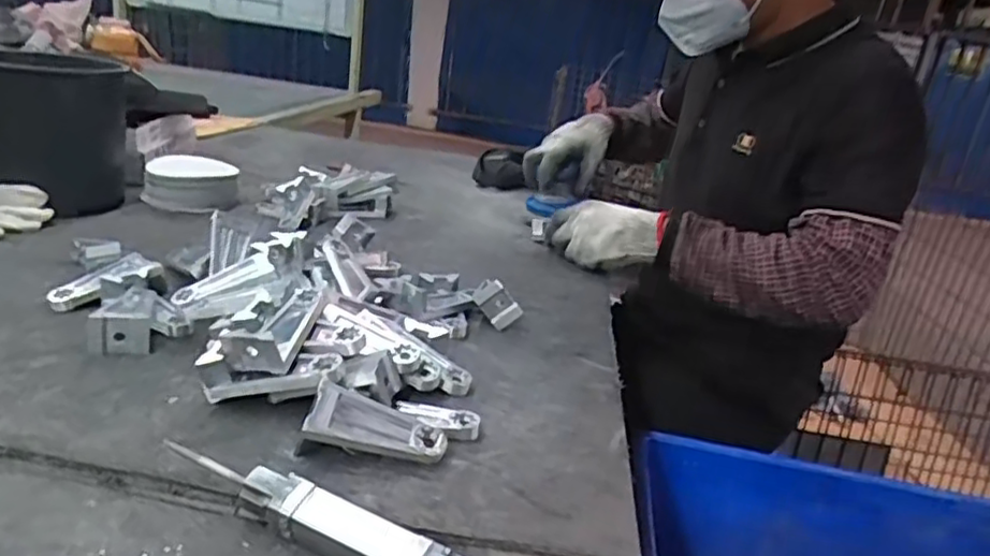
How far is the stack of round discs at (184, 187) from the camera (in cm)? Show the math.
Endpoints: (143, 179), (238, 186)
Actual span ≈ 13.1 cm
Apparent span = sqrt((238 - 143)^2 + (186 - 179)^2) = 95 px
Focal length ≈ 700 px
Distance from the camera = focal length * actual span / apparent span = 700 * 13.1 / 95 = 96.5 cm
